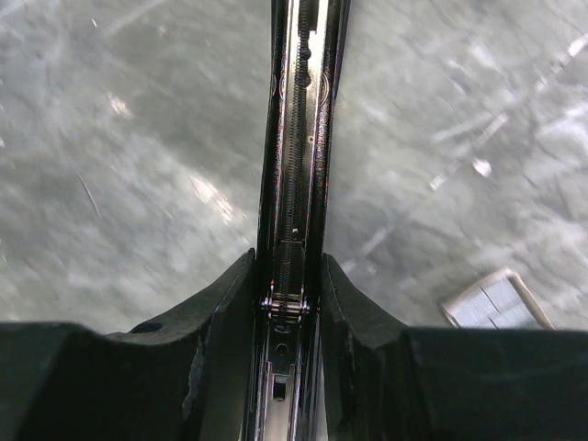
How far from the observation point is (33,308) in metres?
0.17

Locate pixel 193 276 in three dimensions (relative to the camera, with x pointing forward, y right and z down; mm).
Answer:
(162, -48, 26)

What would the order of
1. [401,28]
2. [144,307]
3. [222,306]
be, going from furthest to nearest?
[144,307]
[401,28]
[222,306]

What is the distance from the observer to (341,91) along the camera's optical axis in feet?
0.48

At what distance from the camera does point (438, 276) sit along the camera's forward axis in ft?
0.50

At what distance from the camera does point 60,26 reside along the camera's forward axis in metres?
0.15

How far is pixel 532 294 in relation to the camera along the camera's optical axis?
152 mm

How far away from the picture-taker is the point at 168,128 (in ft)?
0.51

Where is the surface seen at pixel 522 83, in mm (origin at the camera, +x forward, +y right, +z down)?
(140, 87, -53)

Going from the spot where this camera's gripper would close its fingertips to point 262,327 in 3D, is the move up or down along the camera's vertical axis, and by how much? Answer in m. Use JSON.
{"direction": "down", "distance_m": 0.021}

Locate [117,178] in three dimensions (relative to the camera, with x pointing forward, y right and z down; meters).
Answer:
(0.159, -0.081, -0.018)

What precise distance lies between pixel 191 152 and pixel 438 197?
10.6cm

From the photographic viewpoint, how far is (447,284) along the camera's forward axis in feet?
0.50

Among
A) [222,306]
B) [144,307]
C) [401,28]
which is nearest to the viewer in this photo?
[222,306]

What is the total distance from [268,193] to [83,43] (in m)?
0.11

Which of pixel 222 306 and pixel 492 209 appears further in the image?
pixel 492 209

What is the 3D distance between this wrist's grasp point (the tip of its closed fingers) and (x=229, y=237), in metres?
0.03

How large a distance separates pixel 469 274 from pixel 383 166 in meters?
0.06

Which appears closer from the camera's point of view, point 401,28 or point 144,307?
point 401,28

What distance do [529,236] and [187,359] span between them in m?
0.15

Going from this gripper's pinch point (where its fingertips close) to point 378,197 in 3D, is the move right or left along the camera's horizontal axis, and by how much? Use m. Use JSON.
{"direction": "right", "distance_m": 0.038}

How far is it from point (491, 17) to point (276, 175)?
0.341 ft

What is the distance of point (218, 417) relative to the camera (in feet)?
0.25

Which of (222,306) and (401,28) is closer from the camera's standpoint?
(222,306)

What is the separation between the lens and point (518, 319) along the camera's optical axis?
5.78 inches

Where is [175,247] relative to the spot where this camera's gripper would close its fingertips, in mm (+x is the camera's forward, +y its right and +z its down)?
(12, -50, -6)

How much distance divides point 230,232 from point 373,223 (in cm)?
6.2
